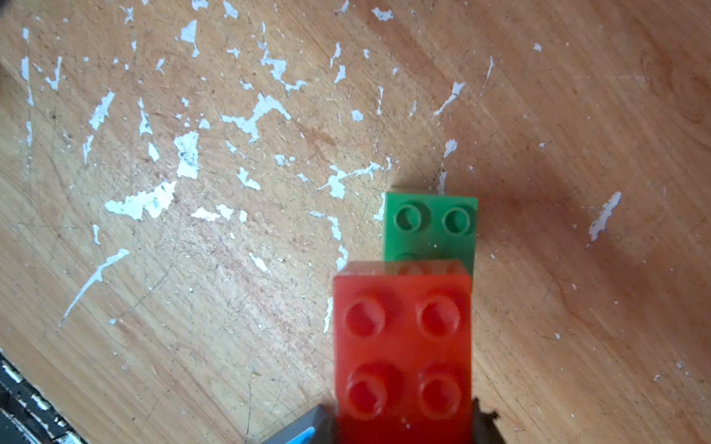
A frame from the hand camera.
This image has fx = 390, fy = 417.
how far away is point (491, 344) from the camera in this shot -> About 20.3 cm.
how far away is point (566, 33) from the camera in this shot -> About 18.5 cm.
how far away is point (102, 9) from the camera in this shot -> About 21.3 cm.
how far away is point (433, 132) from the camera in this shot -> About 19.7 cm.
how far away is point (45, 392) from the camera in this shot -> About 23.5 cm.
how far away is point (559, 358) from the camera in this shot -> About 19.9 cm.
